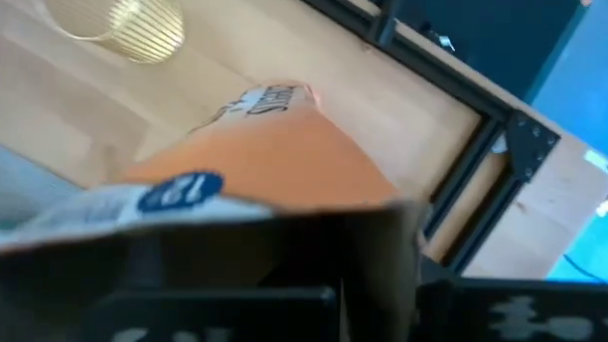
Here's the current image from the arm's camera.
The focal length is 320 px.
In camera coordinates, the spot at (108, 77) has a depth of 35.0 cm.
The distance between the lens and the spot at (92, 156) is 36.0 cm.
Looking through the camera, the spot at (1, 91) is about 34.9 cm away.
